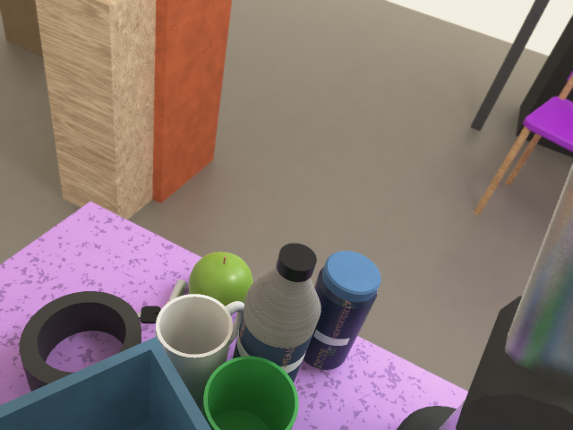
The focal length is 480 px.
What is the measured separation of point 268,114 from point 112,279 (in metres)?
1.899

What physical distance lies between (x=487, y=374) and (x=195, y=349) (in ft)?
0.942

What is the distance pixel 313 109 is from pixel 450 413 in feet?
7.070

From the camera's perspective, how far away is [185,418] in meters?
0.340

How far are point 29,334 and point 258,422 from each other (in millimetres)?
226

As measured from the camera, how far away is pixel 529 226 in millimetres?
2073

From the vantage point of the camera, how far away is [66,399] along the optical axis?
33.8 cm

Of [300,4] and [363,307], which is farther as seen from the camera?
[300,4]

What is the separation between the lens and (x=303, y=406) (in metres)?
0.482

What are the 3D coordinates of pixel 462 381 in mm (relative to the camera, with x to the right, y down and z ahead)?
(517, 488, 1398)

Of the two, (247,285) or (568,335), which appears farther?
(247,285)

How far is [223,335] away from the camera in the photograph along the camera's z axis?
44.6cm

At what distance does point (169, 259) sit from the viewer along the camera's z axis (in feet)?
1.946

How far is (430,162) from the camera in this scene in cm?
231.6

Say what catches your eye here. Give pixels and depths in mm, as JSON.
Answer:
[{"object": "key", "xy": [149, 314], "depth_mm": 522}, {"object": "mug", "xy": [197, 335], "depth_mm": 473}]

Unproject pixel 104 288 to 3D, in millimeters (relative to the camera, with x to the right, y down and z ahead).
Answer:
(-207, 84, 541)

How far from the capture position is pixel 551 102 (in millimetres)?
1956

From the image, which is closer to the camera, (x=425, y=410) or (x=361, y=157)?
(x=425, y=410)
